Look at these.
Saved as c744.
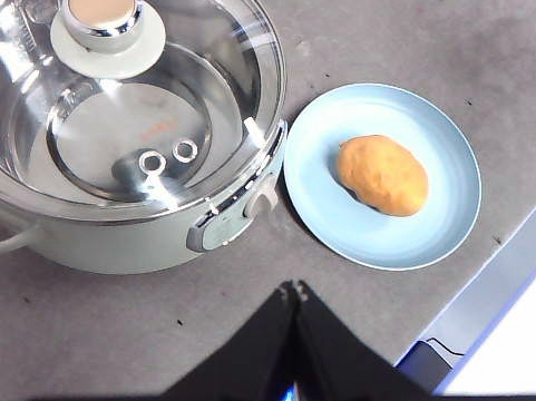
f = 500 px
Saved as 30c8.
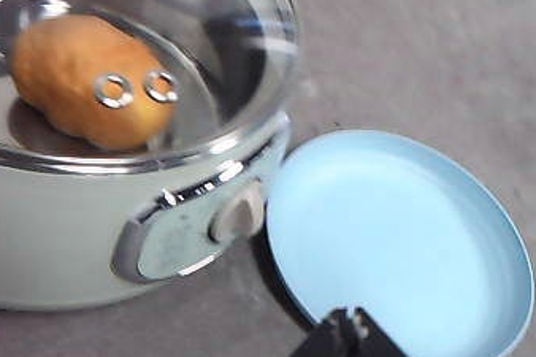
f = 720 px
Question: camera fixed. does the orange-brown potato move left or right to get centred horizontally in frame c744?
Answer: Left.

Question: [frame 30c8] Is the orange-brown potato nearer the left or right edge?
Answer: Left.

